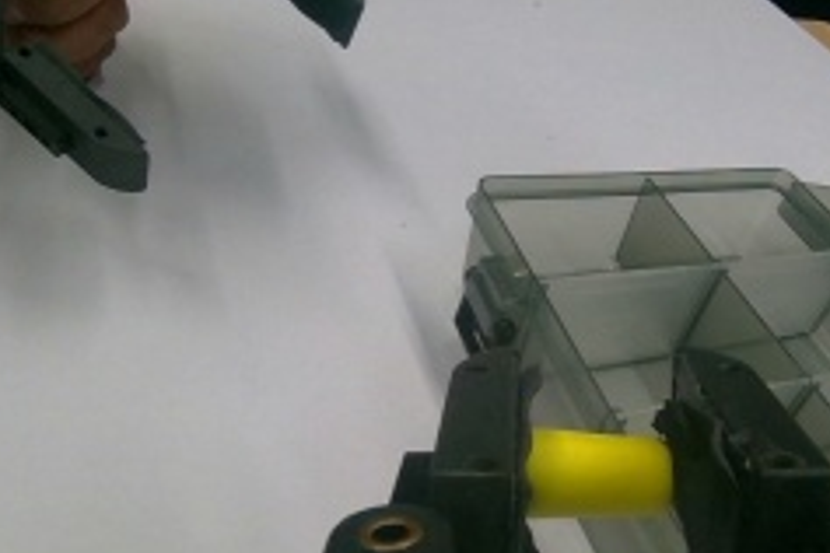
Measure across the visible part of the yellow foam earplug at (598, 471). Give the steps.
Real size ≈ 1.0 cm
Edge pixels: (598, 435), (598, 512)
Size in the image = 512 − 435 = 77 px
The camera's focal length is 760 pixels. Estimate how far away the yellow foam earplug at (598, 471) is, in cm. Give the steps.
Depth = focal length × real size / size in the image = 760 × 1.0 / 77 = 9.9 cm
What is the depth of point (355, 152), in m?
0.31
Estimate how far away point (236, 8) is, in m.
0.37
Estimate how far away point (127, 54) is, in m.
0.32
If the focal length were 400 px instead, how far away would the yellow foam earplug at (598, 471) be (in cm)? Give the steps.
Depth = focal length × real size / size in the image = 400 × 1.0 / 77 = 5.2 cm
